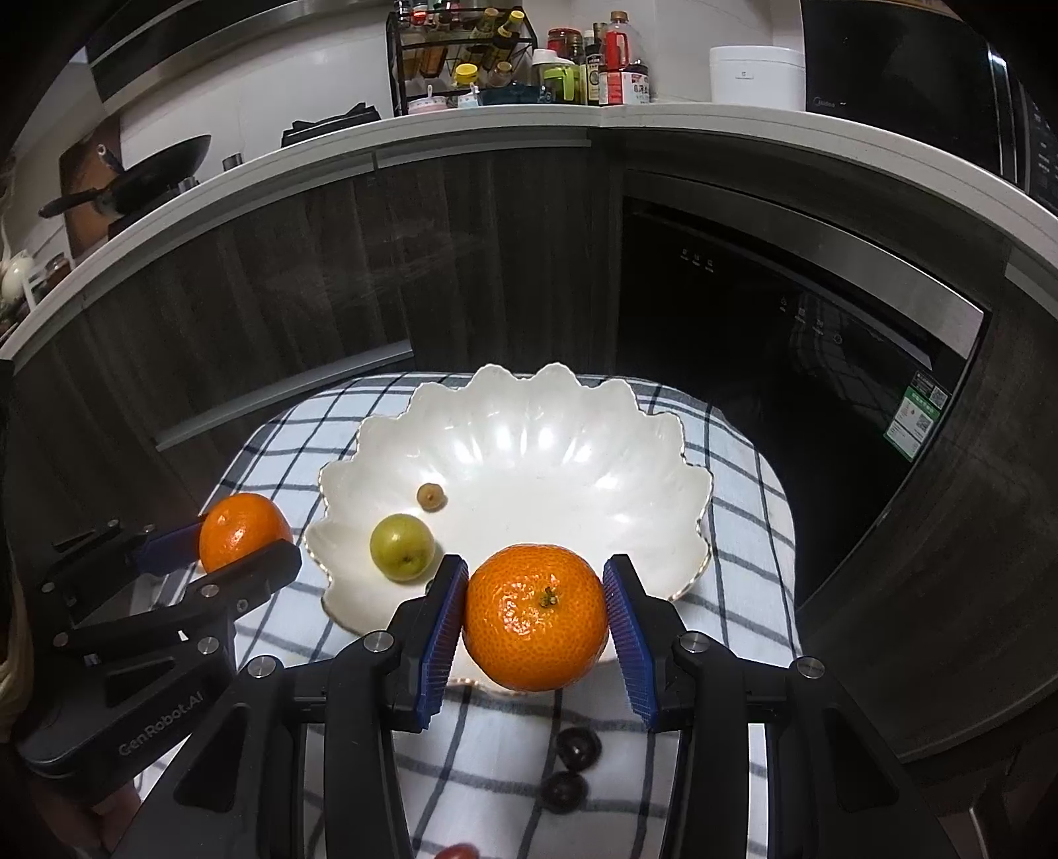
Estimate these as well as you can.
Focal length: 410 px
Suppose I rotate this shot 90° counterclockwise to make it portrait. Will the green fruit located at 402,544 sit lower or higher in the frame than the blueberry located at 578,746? lower
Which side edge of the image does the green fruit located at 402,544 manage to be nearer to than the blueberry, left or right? left
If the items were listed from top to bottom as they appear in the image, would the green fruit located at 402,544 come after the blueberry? no
